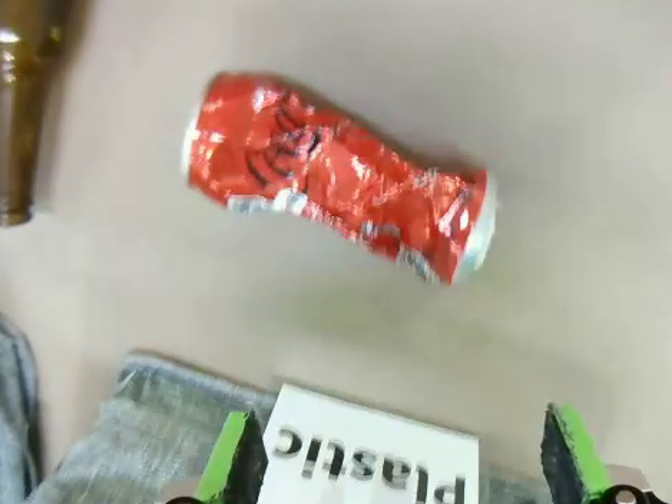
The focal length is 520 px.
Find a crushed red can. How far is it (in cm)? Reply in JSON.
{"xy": [267, 148], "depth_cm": 19.2}
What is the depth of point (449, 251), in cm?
19.8
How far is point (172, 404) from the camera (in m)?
0.246
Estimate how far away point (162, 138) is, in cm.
23.2
